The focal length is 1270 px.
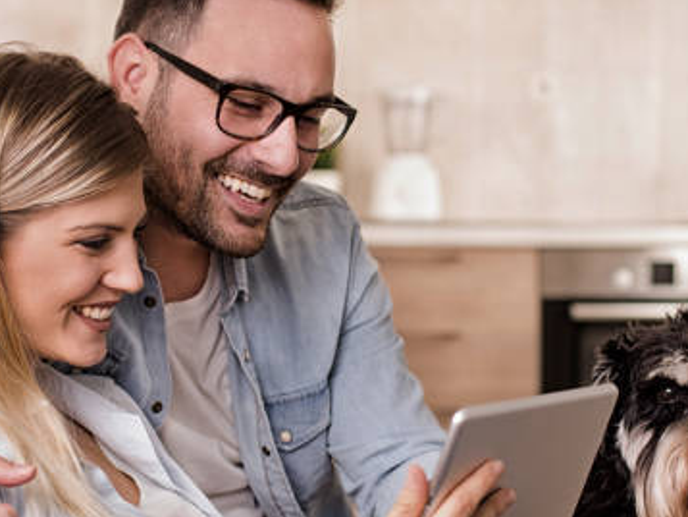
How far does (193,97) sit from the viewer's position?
5.05 feet

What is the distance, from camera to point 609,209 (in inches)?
172

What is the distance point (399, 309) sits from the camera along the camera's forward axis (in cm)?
363

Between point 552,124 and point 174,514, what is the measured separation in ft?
10.6

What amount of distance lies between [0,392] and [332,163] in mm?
2988

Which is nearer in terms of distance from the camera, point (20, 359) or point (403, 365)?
point (20, 359)

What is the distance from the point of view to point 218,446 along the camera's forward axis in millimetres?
1601

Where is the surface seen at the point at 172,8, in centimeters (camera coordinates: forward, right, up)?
(158, -21, 31)

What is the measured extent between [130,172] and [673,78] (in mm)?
3393

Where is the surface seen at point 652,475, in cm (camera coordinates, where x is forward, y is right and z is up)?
(141, 34, -24)

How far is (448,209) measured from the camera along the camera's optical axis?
4300 mm

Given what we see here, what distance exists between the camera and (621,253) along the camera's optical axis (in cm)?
364

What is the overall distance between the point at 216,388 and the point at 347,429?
0.18m

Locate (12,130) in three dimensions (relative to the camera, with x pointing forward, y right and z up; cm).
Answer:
(117, -31, 12)

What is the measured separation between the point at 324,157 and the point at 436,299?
653 millimetres

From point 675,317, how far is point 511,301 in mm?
2128

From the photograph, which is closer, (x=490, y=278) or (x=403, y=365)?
(x=403, y=365)

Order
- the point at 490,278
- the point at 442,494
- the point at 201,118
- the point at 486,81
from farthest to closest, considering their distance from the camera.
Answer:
the point at 486,81, the point at 490,278, the point at 201,118, the point at 442,494

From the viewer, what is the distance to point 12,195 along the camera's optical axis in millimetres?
1158

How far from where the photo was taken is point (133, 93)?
161 centimetres

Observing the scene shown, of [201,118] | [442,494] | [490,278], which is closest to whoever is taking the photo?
[442,494]

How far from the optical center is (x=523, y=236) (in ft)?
11.9
